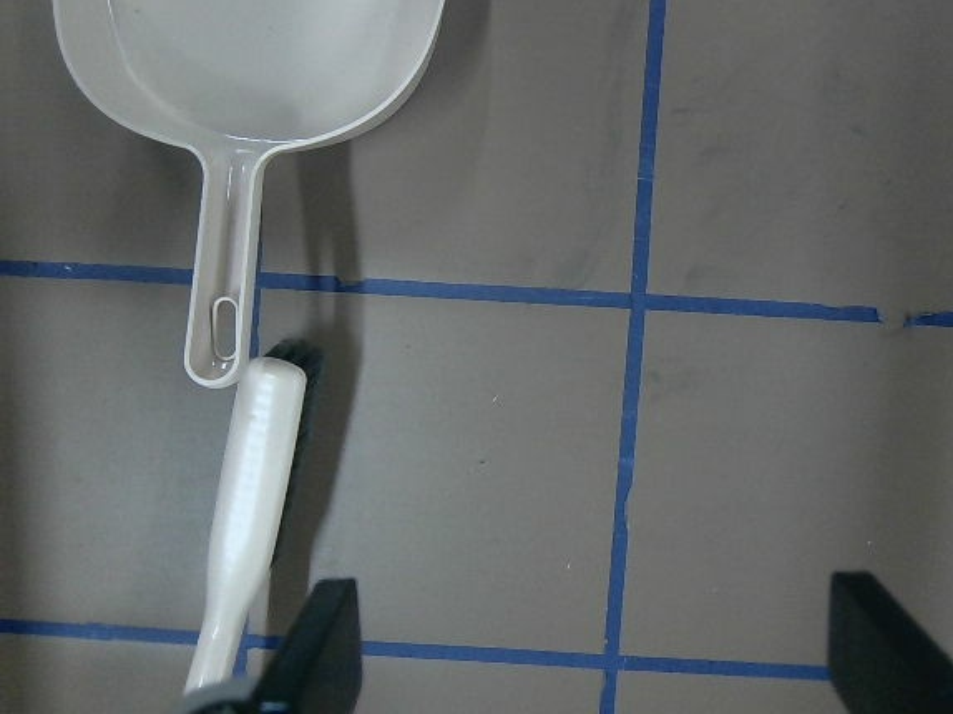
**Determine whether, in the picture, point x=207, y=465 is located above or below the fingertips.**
above

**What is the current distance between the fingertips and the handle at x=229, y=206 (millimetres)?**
328 millimetres

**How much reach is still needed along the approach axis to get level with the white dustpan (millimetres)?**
332 millimetres

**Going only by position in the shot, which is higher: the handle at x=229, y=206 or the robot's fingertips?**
the handle at x=229, y=206

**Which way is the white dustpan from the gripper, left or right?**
left

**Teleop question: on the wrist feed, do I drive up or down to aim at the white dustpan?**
up

